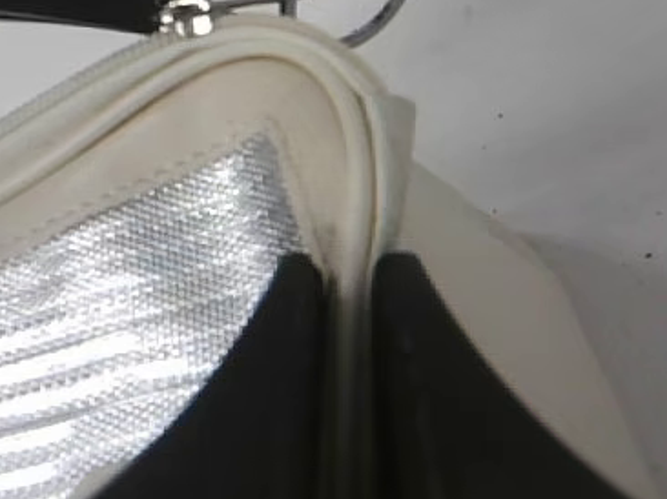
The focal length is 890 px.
<question>What is the distance between the surface at (602, 61) and the surface at (660, 428), measured point to point? Give it in cm.</question>
<answer>9.6</answer>
<question>Quick sanity check: the surface at (365, 254) more than 20 cm out from the camera?</question>
<answer>No.</answer>
<question>How far into the scene is the surface at (640, 164), counting from the camera? Give it in cm.</question>
<answer>22.6</answer>
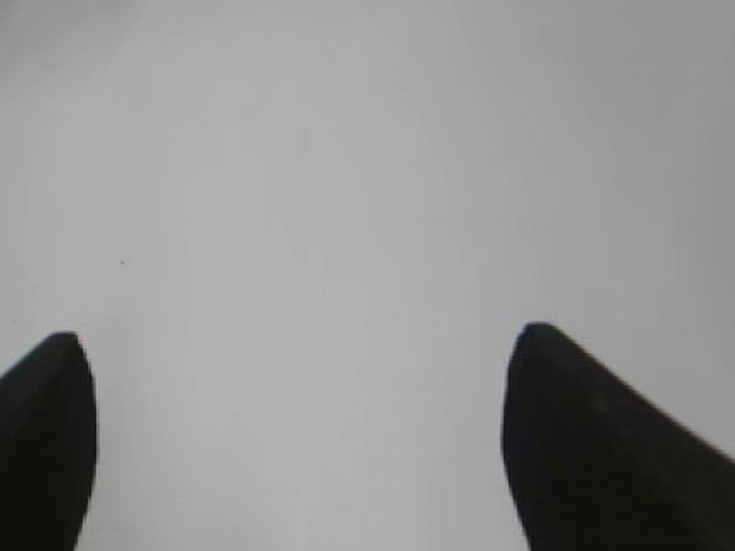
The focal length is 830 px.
<question>What is the distance between the surface at (421, 543) and the surface at (335, 186), measured point to point? Give it in cm.</question>
<answer>15.4</answer>
<question>Quick sanity check: the surface at (129, 374) more than 20 cm out from the camera?</question>
<answer>Yes.</answer>
<question>How far into the scene is the surface at (335, 186), counting from the camera? Give it in cm.</question>
<answer>36.3</answer>
